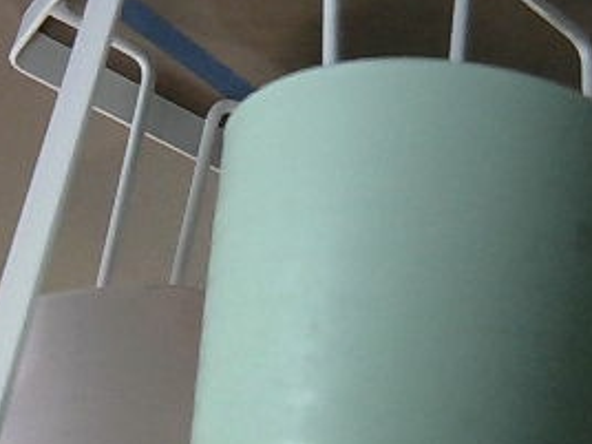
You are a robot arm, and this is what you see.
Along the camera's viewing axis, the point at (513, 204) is 13.7 centimetres out.
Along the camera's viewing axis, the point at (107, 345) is 21.2 centimetres out.
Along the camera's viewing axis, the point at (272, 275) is 14.3 centimetres out.
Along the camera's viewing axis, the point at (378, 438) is 12.9 centimetres out.
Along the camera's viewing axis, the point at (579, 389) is 13.6 centimetres out.
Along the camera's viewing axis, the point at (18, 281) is 17.8 centimetres out.
